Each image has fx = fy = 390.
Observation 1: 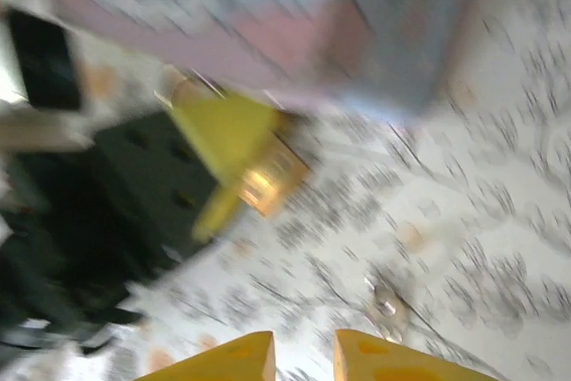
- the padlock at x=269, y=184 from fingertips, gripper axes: 1.3 centimeters to the left; 0.8 centimeters up; 8.3 centimeters forward
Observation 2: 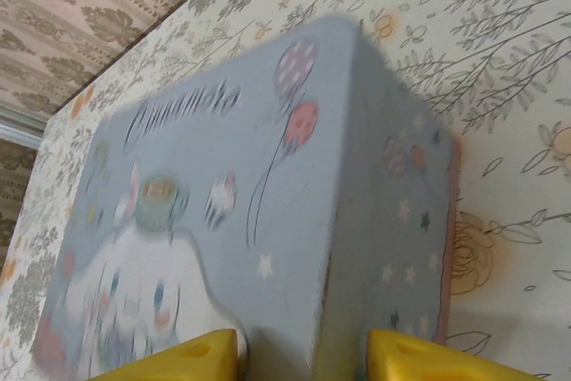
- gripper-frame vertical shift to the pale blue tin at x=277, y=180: 3.4 centimeters up
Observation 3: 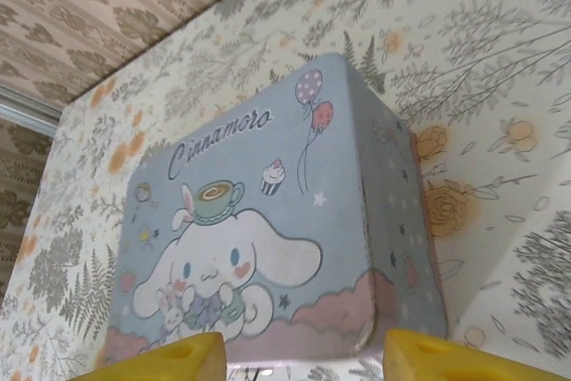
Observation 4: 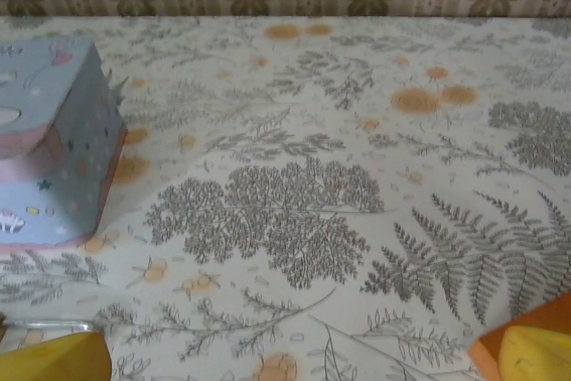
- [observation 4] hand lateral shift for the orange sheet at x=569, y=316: 12.9 centimeters to the right
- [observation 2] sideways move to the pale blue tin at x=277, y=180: 0.7 centimeters to the left
